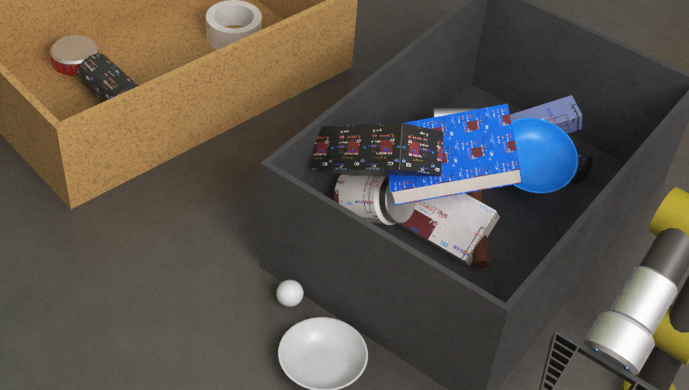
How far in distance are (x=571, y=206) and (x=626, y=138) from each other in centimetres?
16.6

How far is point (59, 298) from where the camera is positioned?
59.55 inches

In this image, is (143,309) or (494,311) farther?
(143,309)

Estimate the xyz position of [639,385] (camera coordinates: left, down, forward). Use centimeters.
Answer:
(-29.6, 19.1, 103.5)

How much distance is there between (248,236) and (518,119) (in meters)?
0.482

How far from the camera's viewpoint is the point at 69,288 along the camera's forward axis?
5.011ft

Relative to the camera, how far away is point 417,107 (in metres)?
1.760

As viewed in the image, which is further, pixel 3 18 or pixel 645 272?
pixel 3 18

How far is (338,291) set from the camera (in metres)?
1.479

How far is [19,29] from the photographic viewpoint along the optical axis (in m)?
1.855

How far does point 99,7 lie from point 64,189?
48.2cm

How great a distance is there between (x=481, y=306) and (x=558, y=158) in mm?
479

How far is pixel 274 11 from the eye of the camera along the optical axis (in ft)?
6.676

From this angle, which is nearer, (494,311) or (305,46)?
(494,311)

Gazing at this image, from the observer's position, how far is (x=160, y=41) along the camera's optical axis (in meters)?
1.952

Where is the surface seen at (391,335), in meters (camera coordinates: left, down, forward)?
(-0.066, 0.199, 1.458)

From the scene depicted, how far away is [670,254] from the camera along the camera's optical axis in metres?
1.066

